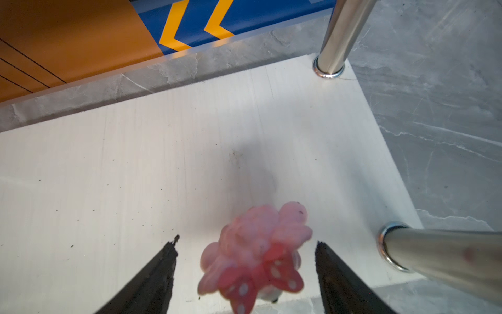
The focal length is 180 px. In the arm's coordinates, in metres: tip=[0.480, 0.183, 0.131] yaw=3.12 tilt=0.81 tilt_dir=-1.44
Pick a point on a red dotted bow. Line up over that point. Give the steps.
Red dotted bow: at (241, 281)
Where the gripper would land: (243, 252)
Error right in the image: about 0.001 m
Error up in the image: about -0.009 m
Image right, in the arm's axes = (cos(yaw), sin(yaw)) = (cos(3.12), sin(3.12)) = (-1.000, 0.022)
Image up, in the arm's axes = (-sin(yaw), cos(yaw)) = (-0.022, -1.000)
Move = error right * image right + error up * image up = 0.001 * (-1.000, 0.022) + (-0.009) * (-0.022, -1.000) = (-0.001, 0.009) m
Goal = tip + move = (0.480, 0.183) + (-0.001, 0.009) = (0.479, 0.192) m
Distance to move = sqrt((-0.001)^2 + 0.009^2) = 0.009 m
Lined up before the move (within 0.02 m)? 0.009 < 0.02, so yes
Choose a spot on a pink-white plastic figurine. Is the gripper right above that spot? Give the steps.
Pink-white plastic figurine: at (250, 264)
Where the gripper would land: (243, 252)
Error right in the image: about 0.004 m
Error up in the image: about -0.003 m
Image right, in the arm's axes = (cos(yaw), sin(yaw)) = (cos(3.12), sin(3.12)) = (-1.000, 0.022)
Image up, in the arm's axes = (-sin(yaw), cos(yaw)) = (-0.022, -1.000)
Move = error right * image right + error up * image up = 0.004 * (-1.000, 0.022) + (-0.003) * (-0.022, -1.000) = (-0.004, 0.003) m
Goal = tip + move = (0.480, 0.183) + (-0.004, 0.003) = (0.476, 0.186) m
Distance to move = sqrt((-0.004)^2 + 0.003^2) = 0.005 m
Lined up (within 0.02 m)? 0.005 < 0.02, so yes
